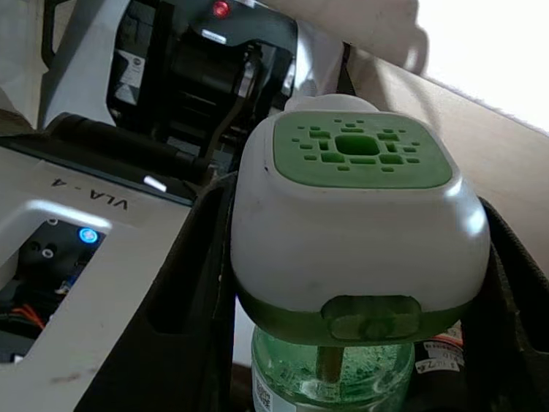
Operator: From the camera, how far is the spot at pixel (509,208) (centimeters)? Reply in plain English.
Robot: The spot at pixel (509,208) is at a depth of 118.7cm.
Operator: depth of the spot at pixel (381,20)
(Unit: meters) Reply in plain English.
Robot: From the viewpoint of this photo, the spot at pixel (381,20) is 0.322m away.
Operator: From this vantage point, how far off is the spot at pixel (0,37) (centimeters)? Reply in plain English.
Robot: The spot at pixel (0,37) has a depth from the camera of 109.7cm.
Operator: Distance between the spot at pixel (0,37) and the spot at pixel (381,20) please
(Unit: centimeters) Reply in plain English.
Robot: The spot at pixel (381,20) lies at a distance from the spot at pixel (0,37) of about 106.4cm.
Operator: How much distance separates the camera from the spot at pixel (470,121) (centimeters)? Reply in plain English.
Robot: The spot at pixel (470,121) lies at roughly 107.2cm from the camera.
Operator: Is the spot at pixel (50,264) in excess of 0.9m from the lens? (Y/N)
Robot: N.
